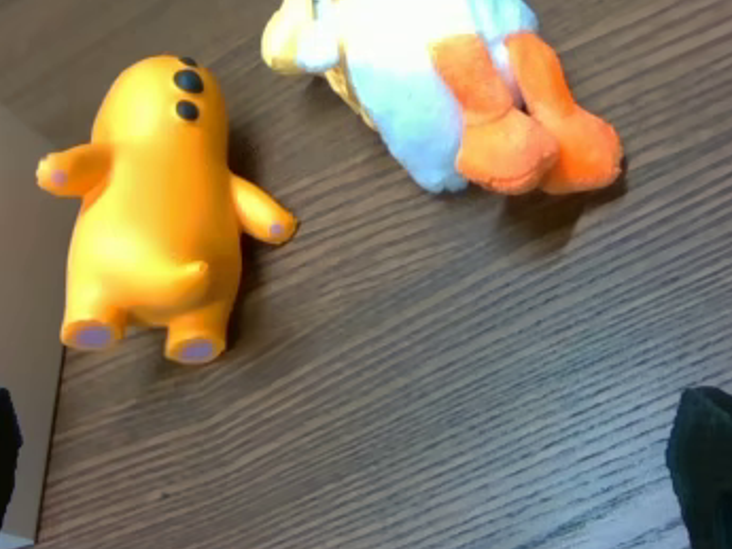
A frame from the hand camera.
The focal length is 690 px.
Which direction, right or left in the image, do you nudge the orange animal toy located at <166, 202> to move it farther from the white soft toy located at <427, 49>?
left
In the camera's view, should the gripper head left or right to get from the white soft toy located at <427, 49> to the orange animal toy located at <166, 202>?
left
